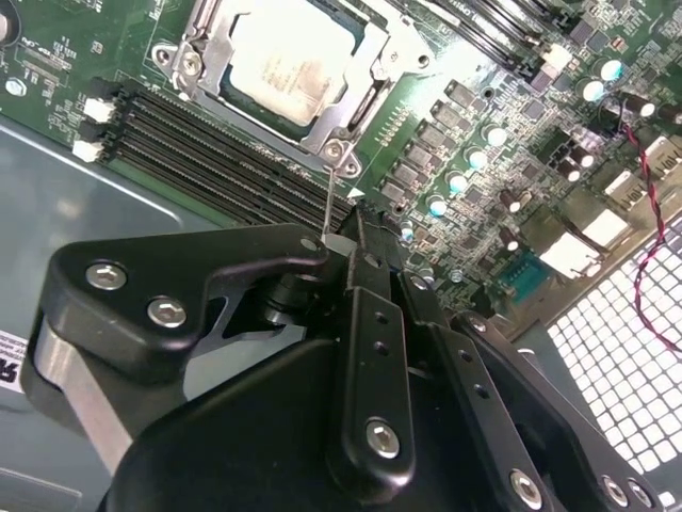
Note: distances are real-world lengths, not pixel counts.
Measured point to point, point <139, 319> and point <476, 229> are 0.184 meters apart.
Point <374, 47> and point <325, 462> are 0.155 meters apart.
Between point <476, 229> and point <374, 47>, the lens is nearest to point <374, 47>.
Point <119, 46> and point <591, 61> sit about 0.196 meters from each other.
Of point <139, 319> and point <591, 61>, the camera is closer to point <139, 319>.
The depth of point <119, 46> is 0.175 meters.
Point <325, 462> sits 0.063 meters from the camera.
